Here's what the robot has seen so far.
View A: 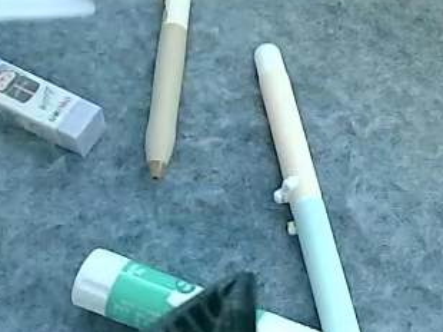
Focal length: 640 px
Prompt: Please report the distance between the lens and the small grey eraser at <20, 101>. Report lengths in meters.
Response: about 0.241 m

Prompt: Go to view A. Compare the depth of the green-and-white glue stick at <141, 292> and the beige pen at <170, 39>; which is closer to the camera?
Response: the green-and-white glue stick

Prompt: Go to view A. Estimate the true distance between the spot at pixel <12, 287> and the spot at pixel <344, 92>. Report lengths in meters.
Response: about 0.143 m

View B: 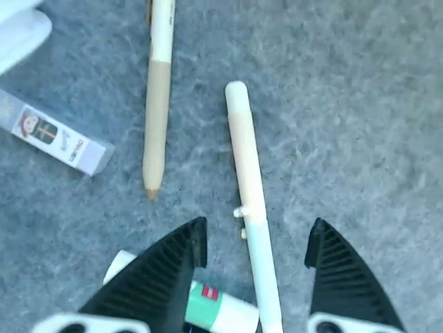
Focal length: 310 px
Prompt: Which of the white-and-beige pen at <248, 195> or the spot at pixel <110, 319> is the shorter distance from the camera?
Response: the spot at pixel <110, 319>

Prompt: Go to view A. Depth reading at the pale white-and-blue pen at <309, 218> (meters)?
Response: about 0.225 m

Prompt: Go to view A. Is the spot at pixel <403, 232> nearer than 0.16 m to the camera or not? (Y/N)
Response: N

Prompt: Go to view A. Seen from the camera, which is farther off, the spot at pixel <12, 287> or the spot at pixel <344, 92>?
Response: the spot at pixel <344, 92>

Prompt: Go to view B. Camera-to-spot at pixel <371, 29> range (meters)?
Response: about 0.165 m

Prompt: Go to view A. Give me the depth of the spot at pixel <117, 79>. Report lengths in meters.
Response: about 0.264 m

